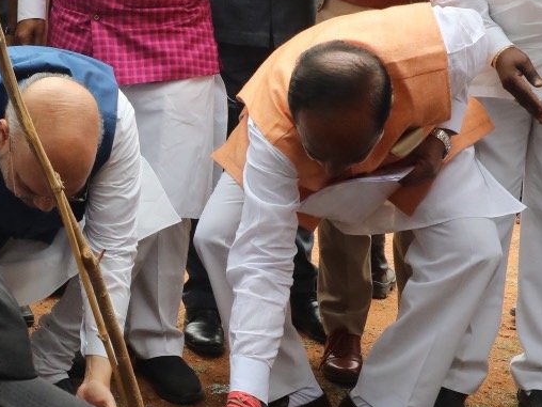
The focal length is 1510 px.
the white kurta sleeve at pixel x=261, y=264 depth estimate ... 2.65 m
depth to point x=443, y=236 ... 2.78 m
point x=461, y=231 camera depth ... 2.76 m
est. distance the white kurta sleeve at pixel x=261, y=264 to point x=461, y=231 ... 0.40 m
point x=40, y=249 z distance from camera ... 2.82 m
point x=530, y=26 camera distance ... 2.86 m
